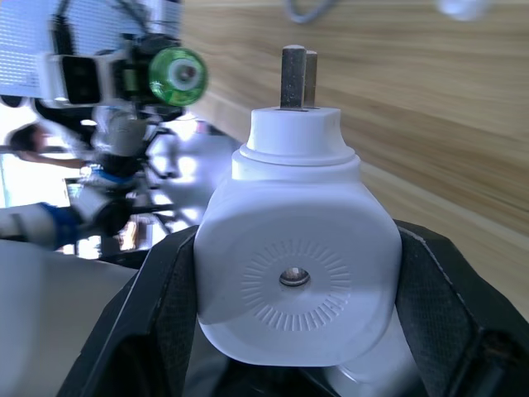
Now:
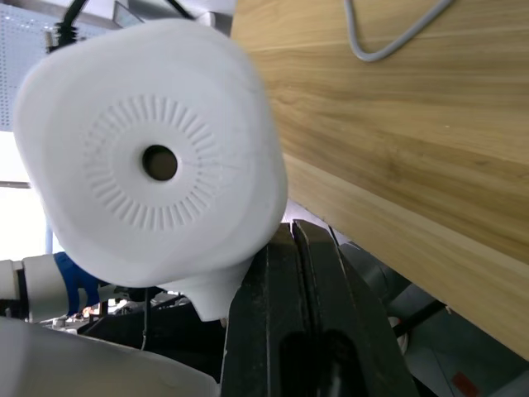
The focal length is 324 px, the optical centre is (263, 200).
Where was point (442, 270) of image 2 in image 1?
hidden
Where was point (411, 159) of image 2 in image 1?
[331, 106]
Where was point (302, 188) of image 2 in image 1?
hidden
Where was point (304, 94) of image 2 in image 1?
[251, 51]
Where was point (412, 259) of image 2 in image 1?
hidden
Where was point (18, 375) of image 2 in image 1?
[40, 276]
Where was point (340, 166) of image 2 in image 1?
hidden
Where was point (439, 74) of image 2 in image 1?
[349, 36]
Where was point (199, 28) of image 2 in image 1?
moved
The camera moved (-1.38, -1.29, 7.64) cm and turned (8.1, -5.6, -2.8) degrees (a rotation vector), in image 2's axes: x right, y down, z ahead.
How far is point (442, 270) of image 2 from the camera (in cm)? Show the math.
Same point in image 1: hidden, so can't triangulate
Depth by eye ~ 24.9 cm
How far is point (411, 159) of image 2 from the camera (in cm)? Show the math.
Same point in image 1: (331, 106)
Lens distortion: small
Corrected for the turn = (331, 106) rotated by (-8.1, 5.6, 2.8) degrees = (366, 156)
Parallax in x = 366 - 411 = -45 px
Pixels from centre = 366 - 263 = 103 px
Depth = (focal length * move right - pixels from centre * move ahead) / parallax = (324 * (-1.38) - 103 * 7.64) / (-45) = (-447.12 - 786.92) / (-45) = -1234.04 / (-45) = 27.4 cm
